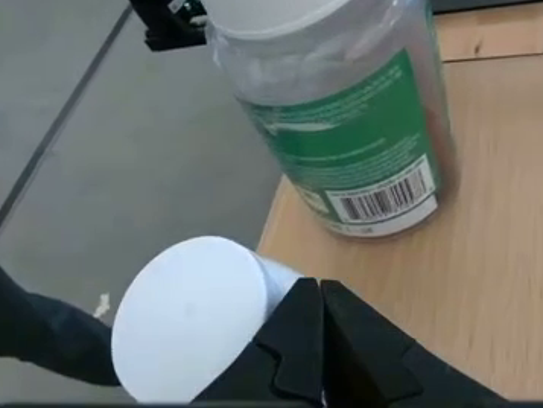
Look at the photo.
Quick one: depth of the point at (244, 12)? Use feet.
0.4
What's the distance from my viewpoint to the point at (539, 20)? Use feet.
1.3
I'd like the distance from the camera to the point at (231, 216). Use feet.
4.7
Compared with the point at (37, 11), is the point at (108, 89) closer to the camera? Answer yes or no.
Yes
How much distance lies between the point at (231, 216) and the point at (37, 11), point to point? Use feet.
7.2
